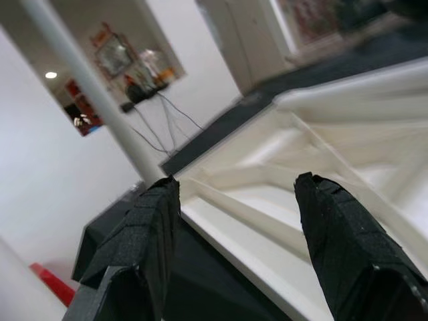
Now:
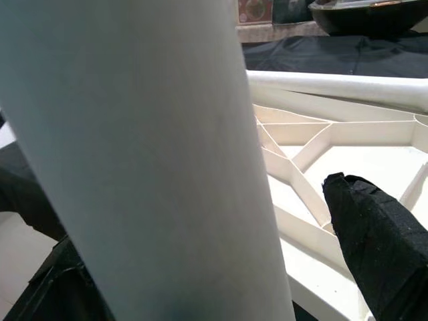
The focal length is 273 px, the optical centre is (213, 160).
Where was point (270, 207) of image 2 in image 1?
moved
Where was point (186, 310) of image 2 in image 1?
out of view
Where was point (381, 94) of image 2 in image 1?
out of view
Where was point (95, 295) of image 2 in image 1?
on the gripper
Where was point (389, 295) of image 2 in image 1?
on the gripper
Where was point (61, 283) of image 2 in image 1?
on the gripper
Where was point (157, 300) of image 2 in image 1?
out of view
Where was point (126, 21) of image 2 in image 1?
out of view
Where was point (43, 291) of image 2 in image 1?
on the gripper
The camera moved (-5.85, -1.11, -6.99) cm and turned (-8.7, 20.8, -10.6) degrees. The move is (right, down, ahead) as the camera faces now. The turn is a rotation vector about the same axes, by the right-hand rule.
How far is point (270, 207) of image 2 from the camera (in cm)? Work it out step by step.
Same point in image 1: it moved, so can't triangulate
Depth by eye ≈ 6.6 cm
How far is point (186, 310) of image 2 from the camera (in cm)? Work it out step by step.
Same point in image 1: out of view, so can't triangulate
Depth by eye ≈ 6.0 cm
